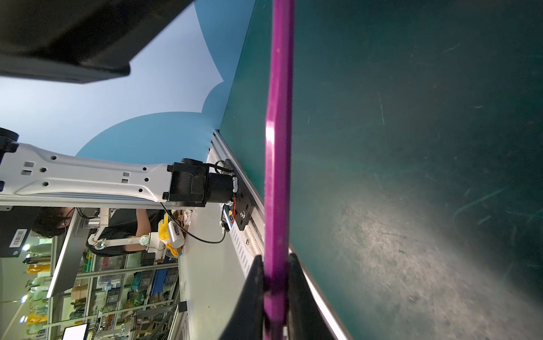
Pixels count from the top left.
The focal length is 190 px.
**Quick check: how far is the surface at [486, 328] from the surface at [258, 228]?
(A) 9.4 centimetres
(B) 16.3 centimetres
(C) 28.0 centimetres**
C

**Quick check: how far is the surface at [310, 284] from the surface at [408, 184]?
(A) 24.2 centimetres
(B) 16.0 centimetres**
B

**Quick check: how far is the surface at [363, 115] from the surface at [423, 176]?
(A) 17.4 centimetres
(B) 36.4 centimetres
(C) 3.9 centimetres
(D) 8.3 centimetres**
D

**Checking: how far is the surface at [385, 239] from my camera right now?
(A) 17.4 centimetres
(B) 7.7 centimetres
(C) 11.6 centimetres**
A

